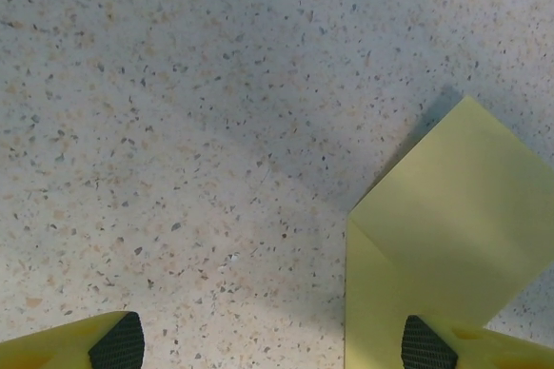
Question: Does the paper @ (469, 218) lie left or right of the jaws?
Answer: right

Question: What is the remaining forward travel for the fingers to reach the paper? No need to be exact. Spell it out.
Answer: twelve centimetres

